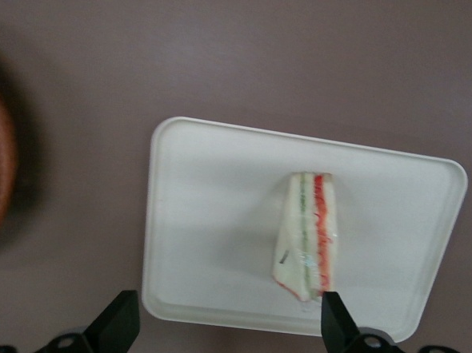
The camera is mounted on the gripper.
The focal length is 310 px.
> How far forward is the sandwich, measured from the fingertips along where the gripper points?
That'd be 5.8 inches.
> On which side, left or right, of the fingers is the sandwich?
Right!
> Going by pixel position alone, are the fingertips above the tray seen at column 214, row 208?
No.
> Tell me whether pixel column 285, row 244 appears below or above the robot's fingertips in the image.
Pixel column 285, row 244 appears above the robot's fingertips in the image.
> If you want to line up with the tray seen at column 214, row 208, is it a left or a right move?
It's left for the tray.
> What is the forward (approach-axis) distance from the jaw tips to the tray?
Around 8.7 inches to go.
